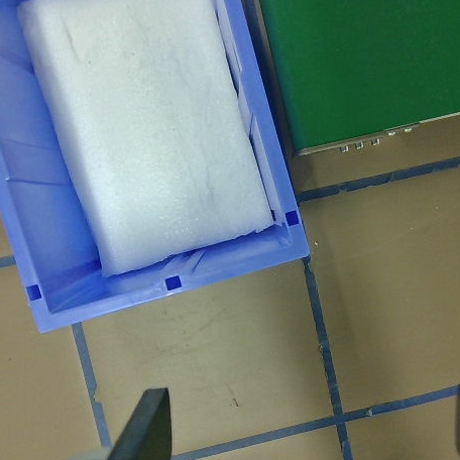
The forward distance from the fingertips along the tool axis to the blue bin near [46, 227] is 20.5 cm.
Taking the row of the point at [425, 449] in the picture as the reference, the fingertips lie above it.
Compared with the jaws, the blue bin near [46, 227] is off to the left.
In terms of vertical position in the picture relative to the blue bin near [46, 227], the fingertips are further down.
